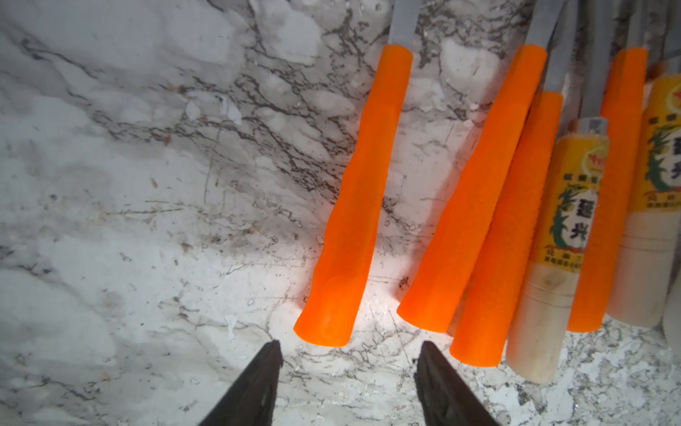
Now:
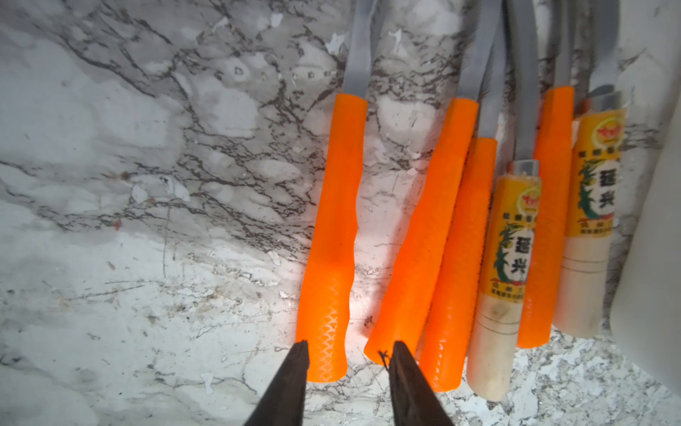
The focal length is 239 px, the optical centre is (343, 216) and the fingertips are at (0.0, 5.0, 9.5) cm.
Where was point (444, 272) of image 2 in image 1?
[494, 232]
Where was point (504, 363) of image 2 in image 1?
[555, 340]
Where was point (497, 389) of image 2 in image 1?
[545, 369]
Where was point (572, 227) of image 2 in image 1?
[636, 201]
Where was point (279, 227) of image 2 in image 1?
[326, 164]
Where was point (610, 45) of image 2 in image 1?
out of view
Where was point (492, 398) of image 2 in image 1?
[538, 378]
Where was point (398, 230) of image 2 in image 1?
[446, 186]
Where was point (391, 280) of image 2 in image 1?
[432, 240]
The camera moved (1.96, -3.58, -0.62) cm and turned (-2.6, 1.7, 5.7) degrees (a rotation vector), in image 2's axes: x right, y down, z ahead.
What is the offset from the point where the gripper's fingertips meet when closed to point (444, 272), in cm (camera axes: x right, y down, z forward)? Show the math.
In image 1: (494, 232)
Lens distortion: small
Without the rotation = (494, 232) rotated by (2.6, -1.7, -5.7) degrees = (484, 207)
Parallax in y = 207 − 272 = -65 px
Pixels from centre = 207 − 216 = -9 px
Depth = (focal length × move down − pixels from centre × move ahead) ÷ parallax = (239 × (-3.58) − (-9) × (-0.62)) ÷ (-65) = (-855.62 − 5.58) ÷ (-65) = -861.2 ÷ (-65) = 13.2 cm
Right of the camera ≈ 5.6 cm
Down from the camera ≈ 2.9 cm
Offset = (right, down, depth) − fingertips = (5.6, 2.9, 13.2) − (0.0, 5.0, 9.5) = (5.6, -2.1, 3.7) cm
If I closed now, would that point be between the fingertips? no
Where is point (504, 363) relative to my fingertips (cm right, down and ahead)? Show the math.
In image 1: (555, 340)
Lens distortion: small
Without the rotation = (555, 340) rotated by (2.6, -1.7, -5.7) degrees = (549, 303)
Parallax in y = 303 − 363 = -60 px
Pixels from centre = 303 − 216 = 87 px
Depth = (focal length × move down − pixels from centre × move ahead) ÷ parallax = (239 × (-3.58) − 87 × (-0.62)) ÷ (-60) = (-855.62 − (-53.94)) ÷ (-60) = -801.68 ÷ (-60) = 13.4 cm
Right of the camera ≈ 9.0 cm
Down from the camera ≈ 7.7 cm
Offset = (right, down, depth) − fingertips = (9.0, 7.7, 13.4) − (0.0, 5.0, 9.5) = (9.0, 2.7, 3.9) cm
If I closed now, would that point be between the fingertips? no
